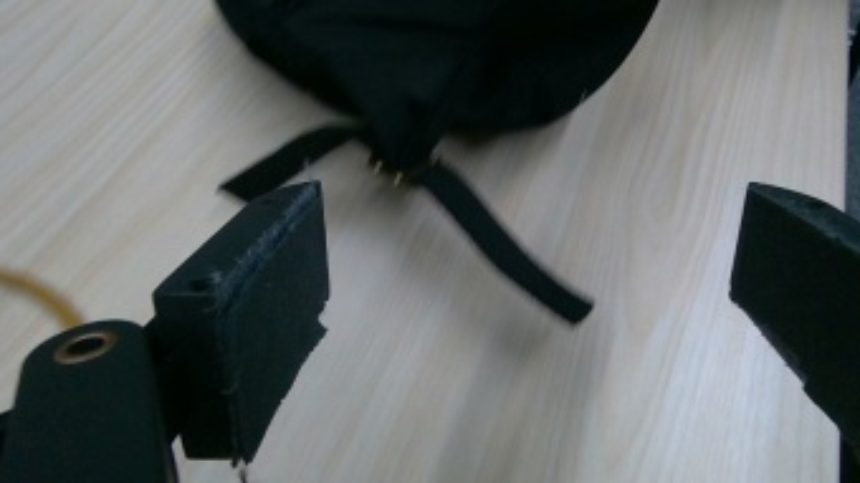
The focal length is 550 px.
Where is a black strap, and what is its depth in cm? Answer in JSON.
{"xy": [279, 165], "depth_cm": 23.0}
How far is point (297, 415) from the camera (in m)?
0.179
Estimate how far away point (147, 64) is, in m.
0.264
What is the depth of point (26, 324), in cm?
19.3
